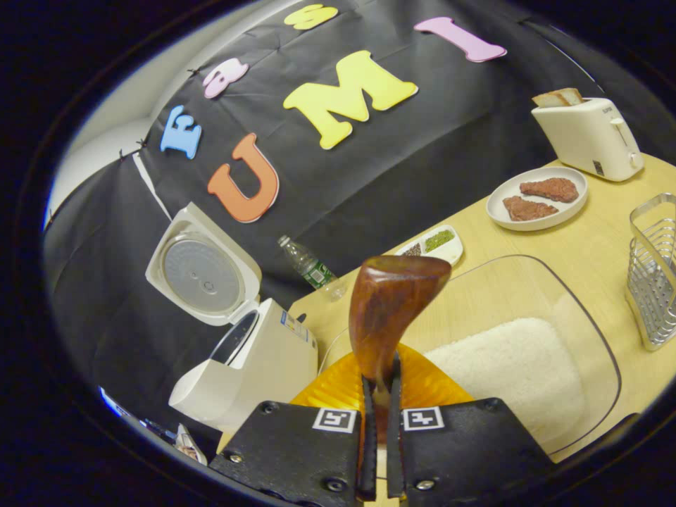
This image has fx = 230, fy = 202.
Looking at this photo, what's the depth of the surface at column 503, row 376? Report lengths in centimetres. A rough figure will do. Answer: 12
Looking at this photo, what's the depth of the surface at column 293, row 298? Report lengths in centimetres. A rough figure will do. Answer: 86
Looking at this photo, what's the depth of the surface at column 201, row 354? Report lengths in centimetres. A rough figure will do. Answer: 80
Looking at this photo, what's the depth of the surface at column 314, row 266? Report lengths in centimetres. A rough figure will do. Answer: 56
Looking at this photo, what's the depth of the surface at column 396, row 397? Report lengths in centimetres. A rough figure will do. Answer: 8
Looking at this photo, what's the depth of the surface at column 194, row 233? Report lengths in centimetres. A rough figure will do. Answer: 36
